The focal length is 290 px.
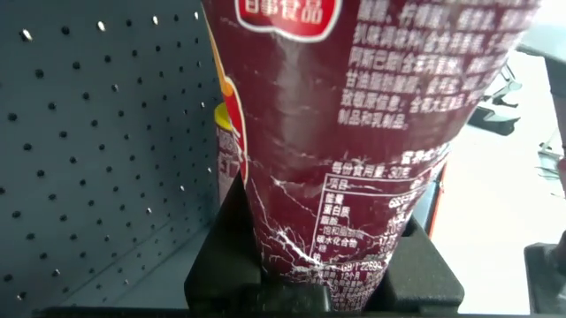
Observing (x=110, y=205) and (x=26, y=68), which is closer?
(x=26, y=68)

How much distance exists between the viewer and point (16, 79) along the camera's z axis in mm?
186

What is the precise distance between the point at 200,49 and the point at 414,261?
0.321 m

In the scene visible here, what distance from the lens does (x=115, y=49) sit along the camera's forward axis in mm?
239

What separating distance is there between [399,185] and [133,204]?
313 millimetres

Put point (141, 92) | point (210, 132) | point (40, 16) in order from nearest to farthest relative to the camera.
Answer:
point (40, 16)
point (141, 92)
point (210, 132)

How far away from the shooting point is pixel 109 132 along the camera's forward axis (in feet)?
0.842

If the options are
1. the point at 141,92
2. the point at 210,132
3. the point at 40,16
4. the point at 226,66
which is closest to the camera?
the point at 226,66

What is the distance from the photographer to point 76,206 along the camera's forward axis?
25.0cm

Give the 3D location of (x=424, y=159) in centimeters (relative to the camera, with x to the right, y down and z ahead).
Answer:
(2.4, -0.1, 5.0)

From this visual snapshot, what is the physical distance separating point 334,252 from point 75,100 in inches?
9.71

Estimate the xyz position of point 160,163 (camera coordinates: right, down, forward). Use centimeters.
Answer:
(-13.8, 0.1, 32.3)

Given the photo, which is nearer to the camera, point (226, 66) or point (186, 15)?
point (226, 66)

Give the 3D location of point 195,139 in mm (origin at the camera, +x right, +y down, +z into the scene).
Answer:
(-110, -30, 361)

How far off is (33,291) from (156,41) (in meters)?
0.240

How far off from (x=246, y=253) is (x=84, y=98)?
228 millimetres

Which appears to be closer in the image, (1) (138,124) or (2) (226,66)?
(2) (226,66)

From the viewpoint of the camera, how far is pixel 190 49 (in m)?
0.312

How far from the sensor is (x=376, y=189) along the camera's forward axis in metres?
0.053

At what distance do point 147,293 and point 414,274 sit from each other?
0.347 metres

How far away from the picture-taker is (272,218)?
0.062 m

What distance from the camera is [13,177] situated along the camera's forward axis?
20.1 centimetres

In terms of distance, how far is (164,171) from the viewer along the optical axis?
1.083ft
